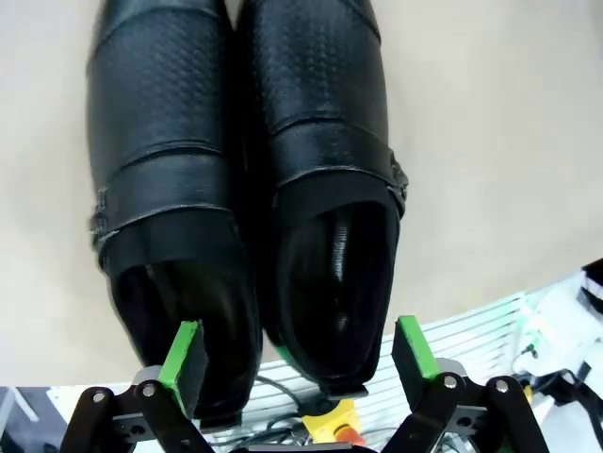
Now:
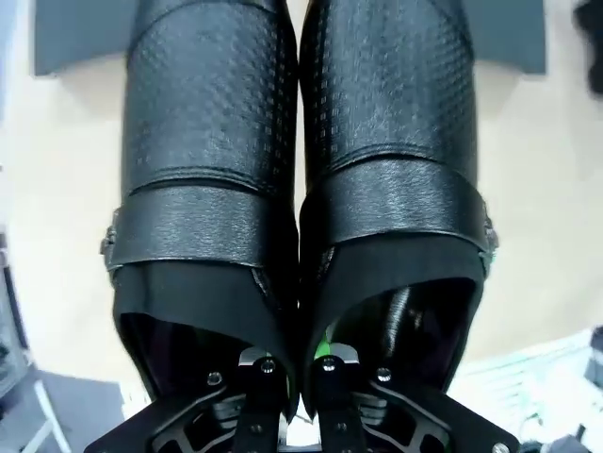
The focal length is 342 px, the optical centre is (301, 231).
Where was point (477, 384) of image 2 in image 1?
[468, 315]
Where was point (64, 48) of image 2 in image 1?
out of view
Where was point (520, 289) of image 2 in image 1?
[543, 206]
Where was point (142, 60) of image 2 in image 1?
moved
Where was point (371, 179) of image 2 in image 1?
moved
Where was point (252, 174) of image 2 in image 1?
moved
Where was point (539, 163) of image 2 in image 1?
[565, 43]
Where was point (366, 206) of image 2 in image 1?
moved
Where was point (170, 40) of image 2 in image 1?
moved
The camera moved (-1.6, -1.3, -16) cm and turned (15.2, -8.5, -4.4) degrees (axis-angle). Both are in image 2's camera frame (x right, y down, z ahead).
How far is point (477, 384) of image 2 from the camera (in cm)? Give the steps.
In image 1: (468, 315)
Lens distortion: too large to triangulate
Estimated depth ≈ 58.2 cm
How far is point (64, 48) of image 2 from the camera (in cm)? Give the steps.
In image 1: out of view, so can't triangulate
Estimated depth ≈ 25.3 cm
